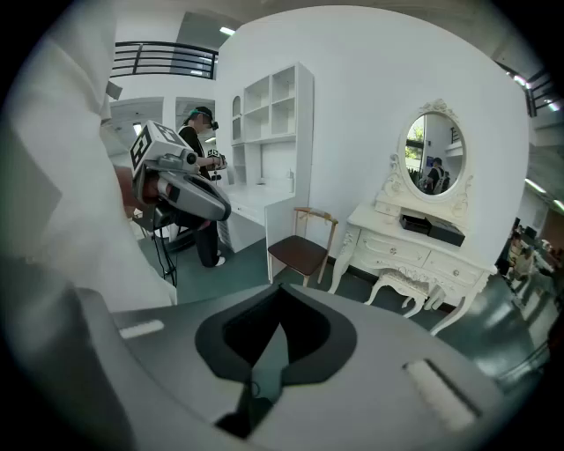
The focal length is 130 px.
**Question:** What's the distance to the surface at (397, 218) from the camera position?
A) 0.37 metres B) 0.19 metres C) 0.74 metres D) 1.47 metres
**Answer:** C

**Question:** How far into the scene is the surface at (283, 187), counting from the camera?
A) 1.46 metres B) 0.87 metres C) 0.52 metres
**Answer:** A

**Question:** Could you check if the surface at (217, 190) is closer to the camera than 0.08 metres?
A) No B) Yes
**Answer:** A

**Question:** Check: the surface at (303, 189) nearer than 3 metres to camera?
A) Yes B) No
**Answer:** A

**Question:** what is distance between the surface at (337, 153) and the surface at (211, 263)
A) 11.14 metres B) 3.13 metres C) 1.66 metres D) 5.90 metres
**Answer:** C

**Question:** does the surface at (358, 273) exceed 1 metre in distance from the camera
A) Yes B) No
**Answer:** A

**Question:** Could you figure out which of the surface at (337, 153) and the surface at (211, 263) is farther away?
A) the surface at (211, 263) B) the surface at (337, 153)
**Answer:** A

